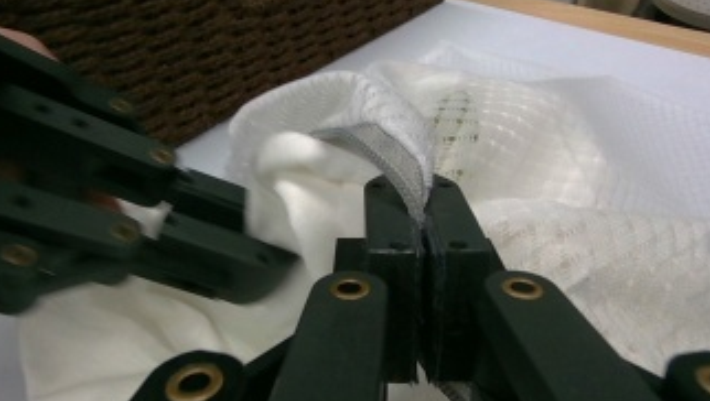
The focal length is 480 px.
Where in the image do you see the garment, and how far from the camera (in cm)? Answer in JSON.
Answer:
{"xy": [285, 175], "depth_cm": 12.5}

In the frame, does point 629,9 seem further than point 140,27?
Yes

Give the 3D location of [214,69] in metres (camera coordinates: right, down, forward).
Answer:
(-0.092, -0.087, 0.314)

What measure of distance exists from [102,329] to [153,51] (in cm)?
16.3

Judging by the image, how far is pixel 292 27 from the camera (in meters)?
0.345

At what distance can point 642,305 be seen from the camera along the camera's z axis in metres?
0.141

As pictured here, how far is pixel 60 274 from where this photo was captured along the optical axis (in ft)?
0.400

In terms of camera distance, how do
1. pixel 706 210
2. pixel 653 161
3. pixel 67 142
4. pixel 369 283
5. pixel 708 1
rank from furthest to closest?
pixel 708 1 → pixel 653 161 → pixel 706 210 → pixel 67 142 → pixel 369 283

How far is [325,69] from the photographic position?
382mm

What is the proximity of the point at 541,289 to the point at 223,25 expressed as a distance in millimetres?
290

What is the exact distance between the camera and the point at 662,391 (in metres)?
0.056

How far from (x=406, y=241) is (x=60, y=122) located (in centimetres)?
11.2

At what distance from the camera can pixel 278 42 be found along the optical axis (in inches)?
13.44

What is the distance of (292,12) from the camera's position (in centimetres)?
34.0

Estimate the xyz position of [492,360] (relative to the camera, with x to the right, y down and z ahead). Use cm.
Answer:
(2.0, 2.3, 7.1)

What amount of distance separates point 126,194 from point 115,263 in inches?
1.17

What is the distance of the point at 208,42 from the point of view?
303 millimetres

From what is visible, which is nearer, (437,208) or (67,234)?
(437,208)

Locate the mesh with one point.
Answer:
(585, 161)
